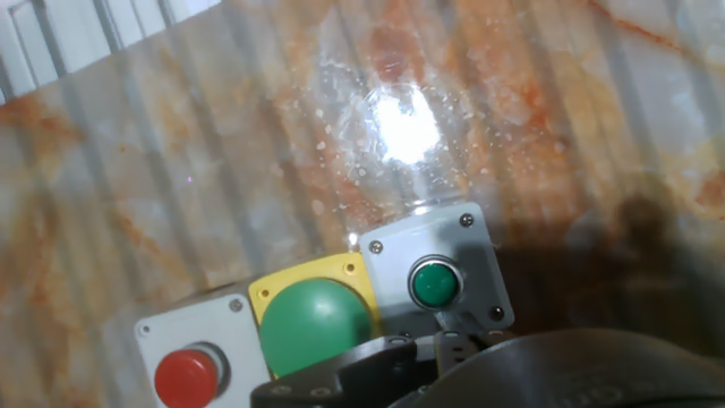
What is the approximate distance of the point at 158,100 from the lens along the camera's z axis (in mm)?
365

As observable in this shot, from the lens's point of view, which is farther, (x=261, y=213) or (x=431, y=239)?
(x=261, y=213)

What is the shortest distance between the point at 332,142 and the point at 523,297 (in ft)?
0.55

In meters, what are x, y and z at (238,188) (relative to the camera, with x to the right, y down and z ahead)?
(-0.093, -0.012, 0.362)

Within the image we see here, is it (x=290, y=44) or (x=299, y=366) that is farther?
(x=290, y=44)

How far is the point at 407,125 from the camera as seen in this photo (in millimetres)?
348

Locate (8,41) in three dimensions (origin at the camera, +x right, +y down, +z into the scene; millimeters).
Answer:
(-265, -121, 375)

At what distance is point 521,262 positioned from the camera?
1.134 ft

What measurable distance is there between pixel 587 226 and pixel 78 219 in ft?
1.17

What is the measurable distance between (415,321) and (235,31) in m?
0.23

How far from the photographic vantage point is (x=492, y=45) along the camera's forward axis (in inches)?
13.37

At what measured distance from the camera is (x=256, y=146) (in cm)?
35.9

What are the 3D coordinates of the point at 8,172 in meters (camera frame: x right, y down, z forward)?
(-0.267, -0.025, 0.379)

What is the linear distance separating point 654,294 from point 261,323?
25.3cm

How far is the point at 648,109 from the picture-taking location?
0.33 metres

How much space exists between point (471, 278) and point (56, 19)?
344mm

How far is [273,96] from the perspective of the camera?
35.6 cm

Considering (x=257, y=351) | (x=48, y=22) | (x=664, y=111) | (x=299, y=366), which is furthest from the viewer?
(x=48, y=22)

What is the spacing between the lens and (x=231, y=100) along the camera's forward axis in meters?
0.36

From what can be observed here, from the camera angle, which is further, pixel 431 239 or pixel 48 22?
pixel 48 22

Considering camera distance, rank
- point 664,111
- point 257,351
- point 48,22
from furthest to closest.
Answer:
point 48,22 → point 664,111 → point 257,351

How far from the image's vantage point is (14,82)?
376mm

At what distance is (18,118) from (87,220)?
0.299ft
